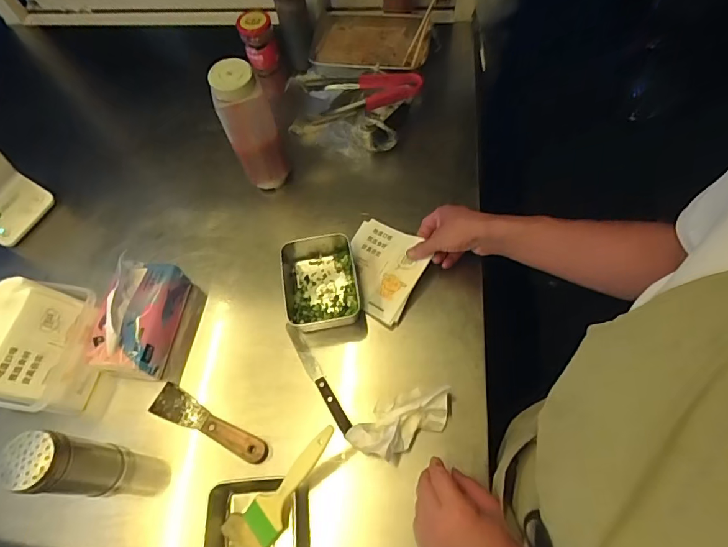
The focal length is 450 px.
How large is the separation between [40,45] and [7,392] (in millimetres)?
937

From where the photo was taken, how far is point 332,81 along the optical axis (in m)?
0.807

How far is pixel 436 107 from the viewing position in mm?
948

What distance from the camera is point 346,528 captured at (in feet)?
1.945

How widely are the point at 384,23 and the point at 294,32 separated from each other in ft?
0.639

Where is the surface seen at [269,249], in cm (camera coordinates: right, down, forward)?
(-15.7, -4.0, 75.0)

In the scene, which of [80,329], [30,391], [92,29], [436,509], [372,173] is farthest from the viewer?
[92,29]

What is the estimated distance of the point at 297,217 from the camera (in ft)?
2.559

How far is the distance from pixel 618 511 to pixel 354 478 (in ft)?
1.325

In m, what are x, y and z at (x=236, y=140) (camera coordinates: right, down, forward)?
(-0.190, -0.199, 0.672)

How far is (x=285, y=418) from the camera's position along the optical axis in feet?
2.186

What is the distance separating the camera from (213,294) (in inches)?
28.57

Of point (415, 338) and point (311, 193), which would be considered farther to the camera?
point (311, 193)

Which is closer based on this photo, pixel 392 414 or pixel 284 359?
pixel 392 414

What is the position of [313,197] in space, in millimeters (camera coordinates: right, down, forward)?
(-92, -139, 818)

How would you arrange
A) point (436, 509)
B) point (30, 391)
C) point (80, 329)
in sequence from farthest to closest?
point (80, 329)
point (30, 391)
point (436, 509)

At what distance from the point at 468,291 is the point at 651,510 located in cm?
42.0

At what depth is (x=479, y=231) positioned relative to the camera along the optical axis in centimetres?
58.5

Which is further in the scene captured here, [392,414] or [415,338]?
[415,338]

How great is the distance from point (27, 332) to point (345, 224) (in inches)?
18.46

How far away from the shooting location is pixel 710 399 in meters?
0.233

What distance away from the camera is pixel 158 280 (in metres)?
0.651

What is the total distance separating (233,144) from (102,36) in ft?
2.386
